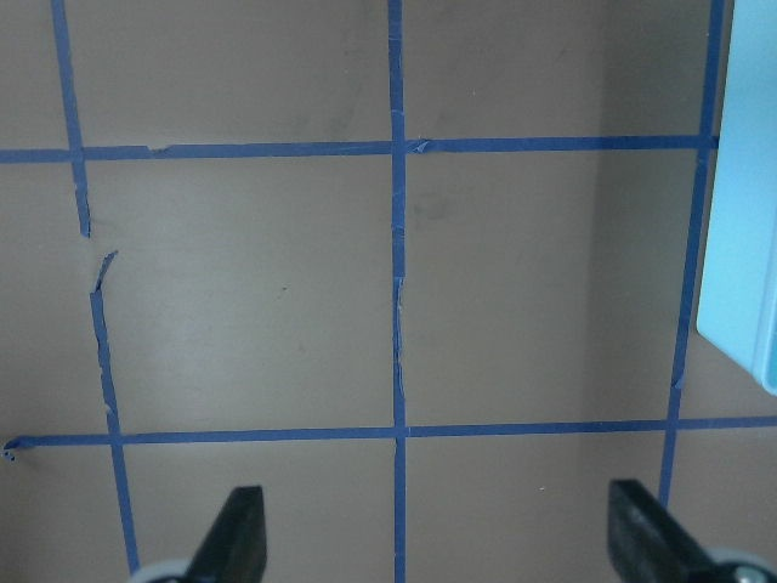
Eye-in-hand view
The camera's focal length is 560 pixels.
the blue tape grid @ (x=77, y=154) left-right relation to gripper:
left
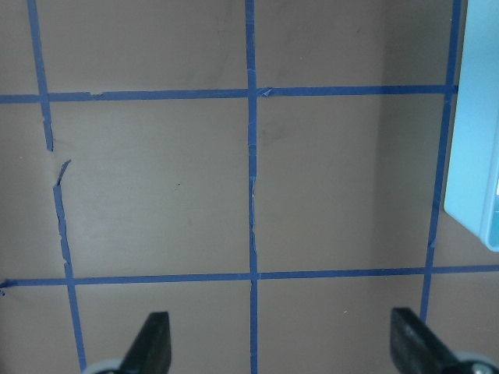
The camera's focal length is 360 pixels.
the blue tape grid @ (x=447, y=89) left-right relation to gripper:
right
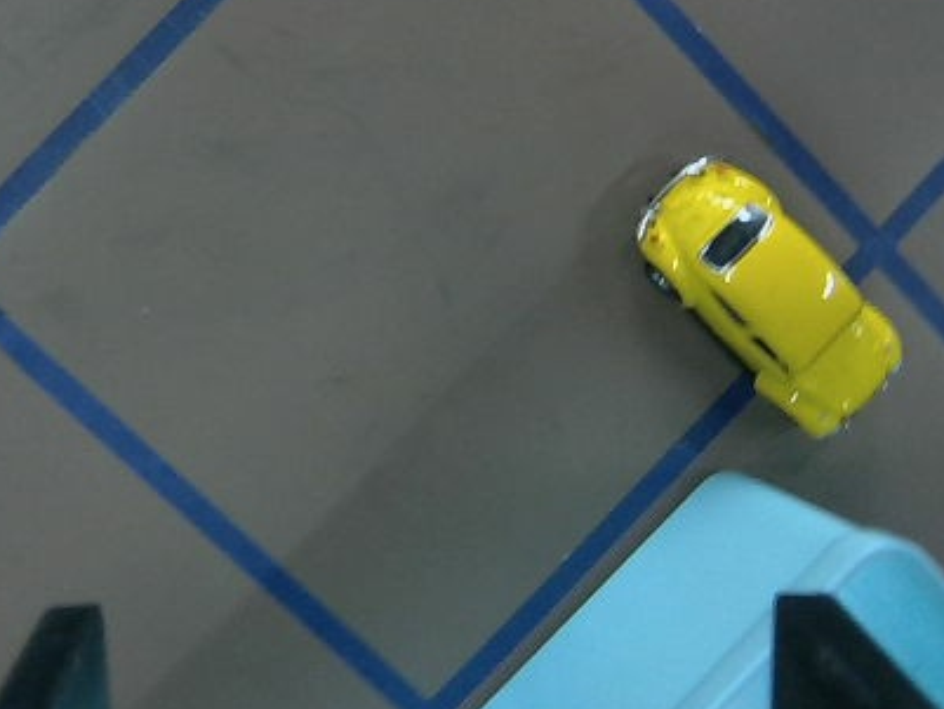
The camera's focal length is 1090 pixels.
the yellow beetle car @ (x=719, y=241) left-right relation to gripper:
right
